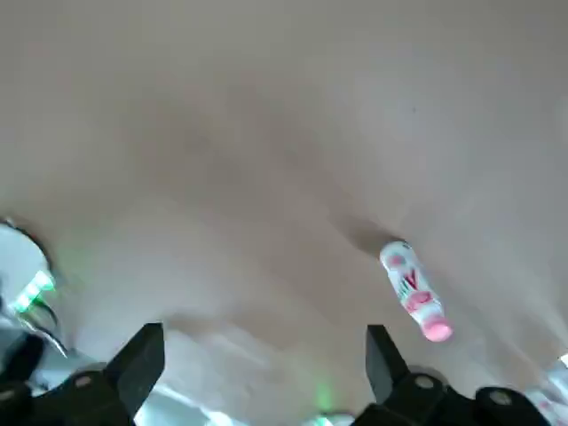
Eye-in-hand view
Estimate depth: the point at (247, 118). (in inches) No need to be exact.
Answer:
21 inches
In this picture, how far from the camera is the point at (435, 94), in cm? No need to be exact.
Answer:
53 centimetres
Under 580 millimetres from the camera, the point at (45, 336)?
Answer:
No
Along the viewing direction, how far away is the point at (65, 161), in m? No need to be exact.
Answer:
0.55 metres
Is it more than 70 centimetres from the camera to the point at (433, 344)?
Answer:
Yes
